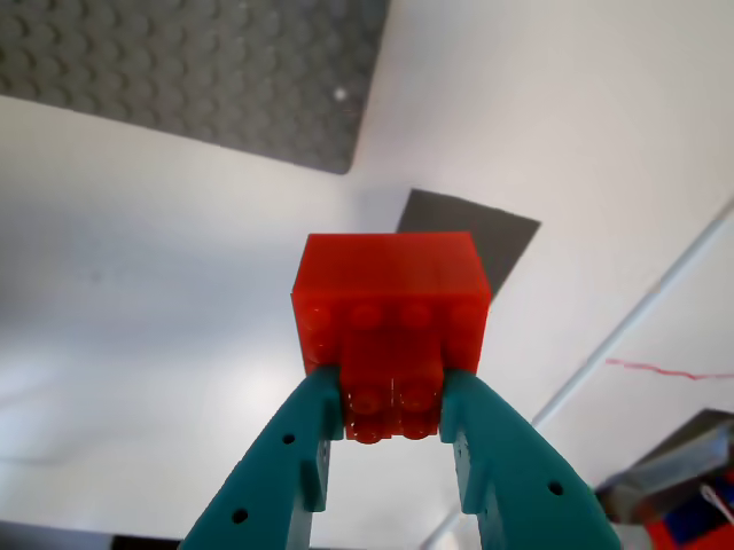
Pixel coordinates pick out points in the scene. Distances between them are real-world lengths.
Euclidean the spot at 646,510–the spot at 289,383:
26 cm.
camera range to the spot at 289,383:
18 cm.
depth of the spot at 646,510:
27 cm.
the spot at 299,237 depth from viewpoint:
14 cm.
